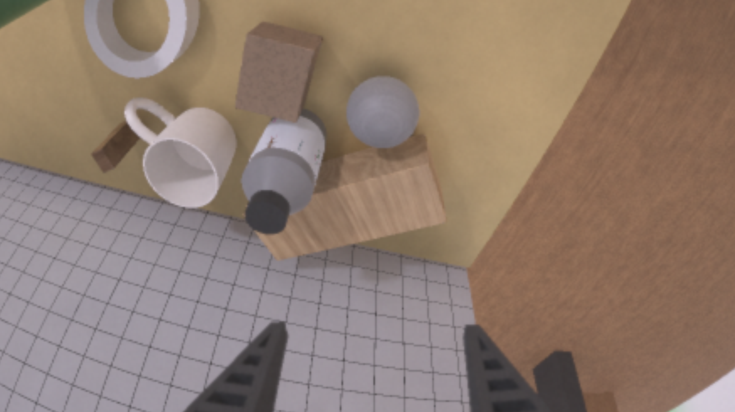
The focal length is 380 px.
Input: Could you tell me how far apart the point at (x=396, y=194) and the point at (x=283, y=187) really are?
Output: approx. 10.0 cm
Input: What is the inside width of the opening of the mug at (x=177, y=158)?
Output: approx. 7.0 cm
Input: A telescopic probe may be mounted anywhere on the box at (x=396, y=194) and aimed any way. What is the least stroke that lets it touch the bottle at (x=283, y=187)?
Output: approx. 0.7 cm
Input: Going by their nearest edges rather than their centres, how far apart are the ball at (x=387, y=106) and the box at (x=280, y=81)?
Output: approx. 3.4 cm
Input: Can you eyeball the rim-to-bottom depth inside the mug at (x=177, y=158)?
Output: approx. 5.2 cm
